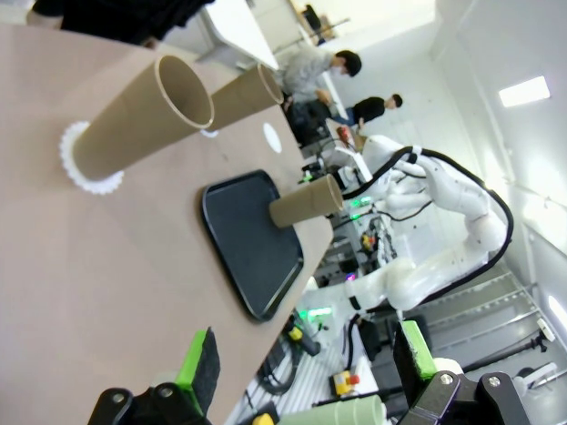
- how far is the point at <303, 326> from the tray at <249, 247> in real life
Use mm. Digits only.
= 482
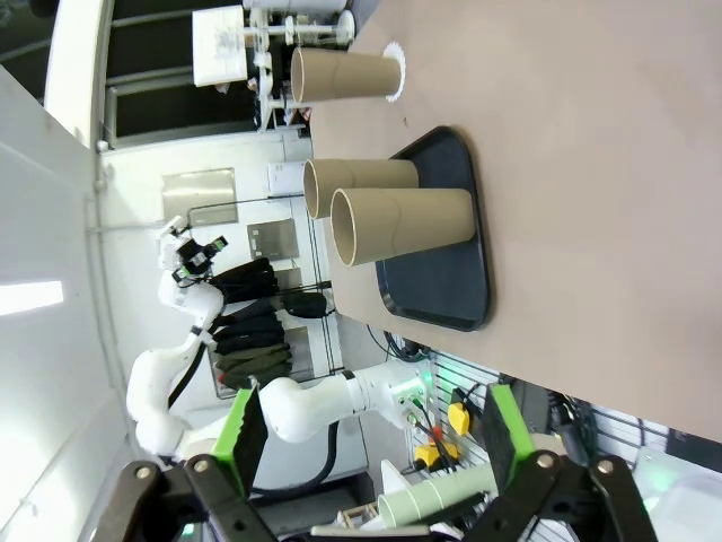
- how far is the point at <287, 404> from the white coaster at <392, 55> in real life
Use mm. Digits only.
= 734
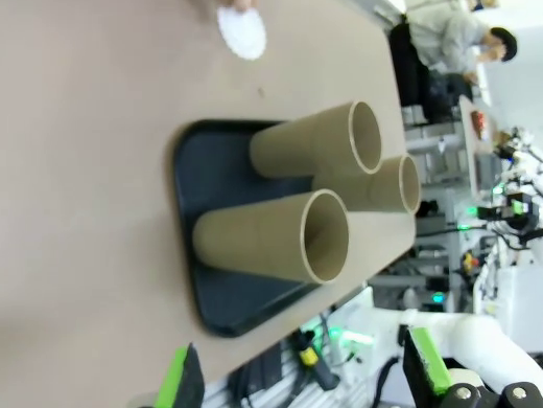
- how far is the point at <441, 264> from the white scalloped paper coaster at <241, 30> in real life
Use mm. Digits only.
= 2358
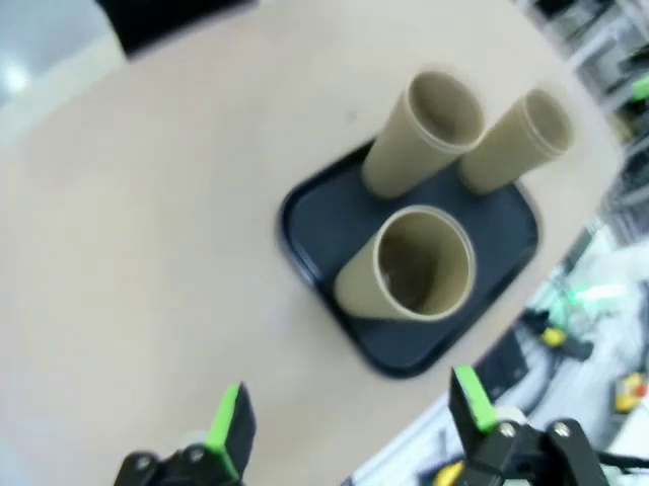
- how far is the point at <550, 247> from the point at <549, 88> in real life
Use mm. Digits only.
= 322
